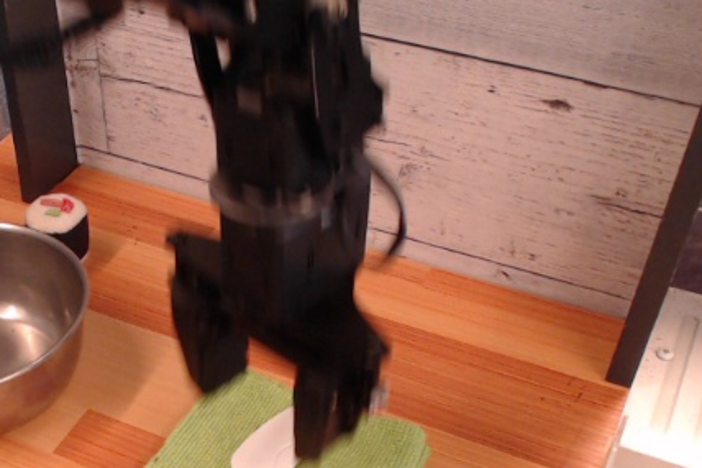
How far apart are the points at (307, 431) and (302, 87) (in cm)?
12.4
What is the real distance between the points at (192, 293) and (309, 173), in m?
0.080
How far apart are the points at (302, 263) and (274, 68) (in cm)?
6.5
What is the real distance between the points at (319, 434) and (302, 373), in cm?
2.5
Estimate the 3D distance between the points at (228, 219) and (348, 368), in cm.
6.5
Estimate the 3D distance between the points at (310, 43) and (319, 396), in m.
0.122
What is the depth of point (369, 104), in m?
0.309
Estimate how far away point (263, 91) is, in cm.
29.3
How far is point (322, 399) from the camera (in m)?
0.342
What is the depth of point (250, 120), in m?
0.296
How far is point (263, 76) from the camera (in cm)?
29.9
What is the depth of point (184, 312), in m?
0.379
